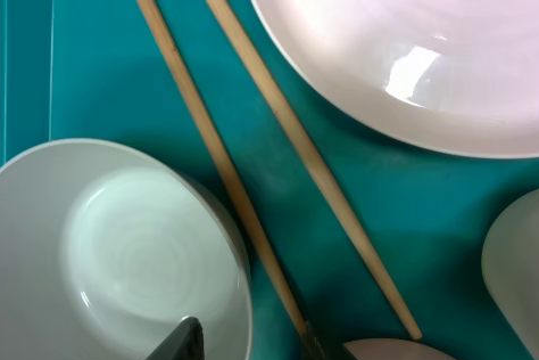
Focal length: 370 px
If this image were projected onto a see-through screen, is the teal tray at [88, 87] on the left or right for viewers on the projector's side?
Left

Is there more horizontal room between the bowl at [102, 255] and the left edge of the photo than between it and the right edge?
No

